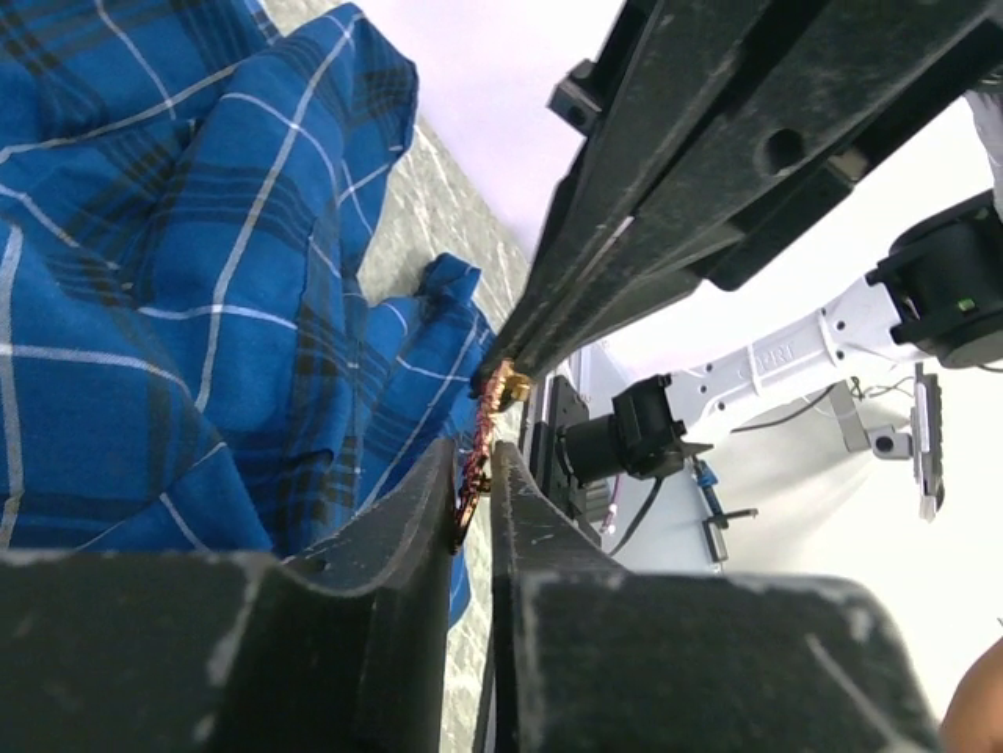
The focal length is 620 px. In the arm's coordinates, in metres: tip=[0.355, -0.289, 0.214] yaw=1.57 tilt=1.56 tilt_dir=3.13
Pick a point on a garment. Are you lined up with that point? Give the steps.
Garment: pixel (210, 392)
Spot straight below the gripper: (271, 534)
Gap right in the image ≈ -0.023 m
Gap up in the image ≈ 0.051 m
Image right, in the arm's axes = (cos(yaw), sin(yaw)) = (cos(1.57), sin(1.57)) = (0.001, 1.000)
Image up, in the arm's axes = (-sin(yaw), cos(yaw)) = (-1.000, 0.001)
Move = gap right × image right + gap up × image up = -0.023 × (0.001, 1.000) + 0.051 × (-1.000, 0.001) = (-0.051, -0.023) m
Target = tip + move = (0.355, -0.289) + (-0.051, -0.023) = (0.304, -0.312) m
Length of the move = √((-0.051)² + (-0.023)²) = 0.056 m
Lined up (within 0.02 m)? 0.056 ≥ 0.02, so no
